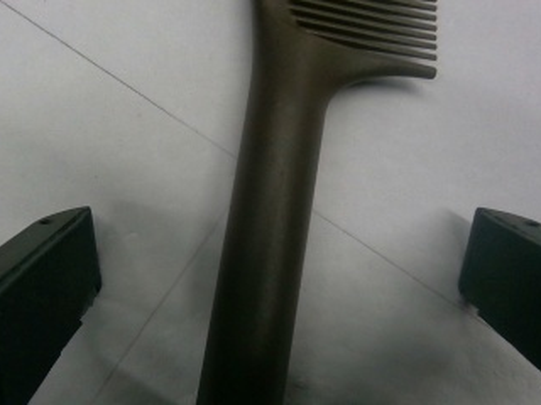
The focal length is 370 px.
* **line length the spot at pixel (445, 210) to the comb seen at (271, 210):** 50 mm
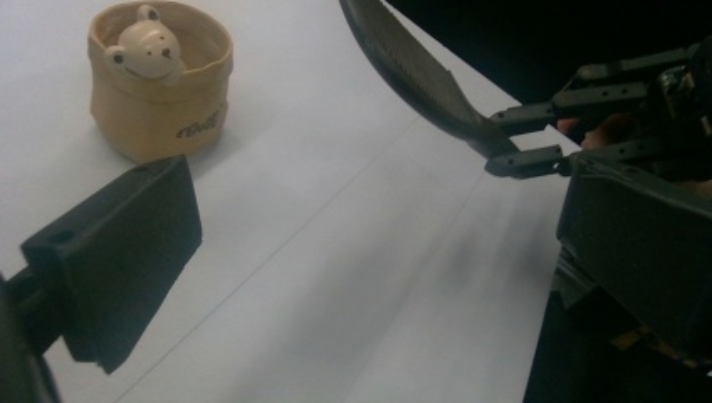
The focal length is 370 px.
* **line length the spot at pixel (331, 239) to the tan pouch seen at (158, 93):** 146 mm
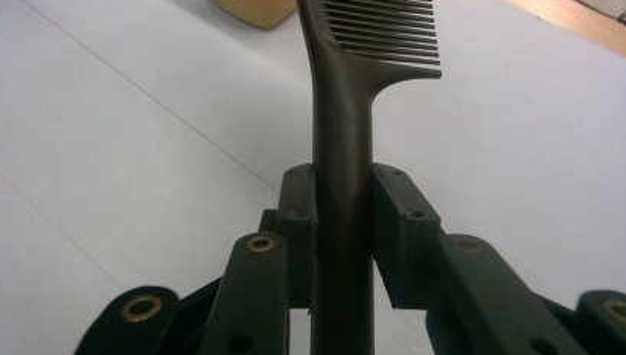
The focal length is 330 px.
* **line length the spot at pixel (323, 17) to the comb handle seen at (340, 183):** 46 mm
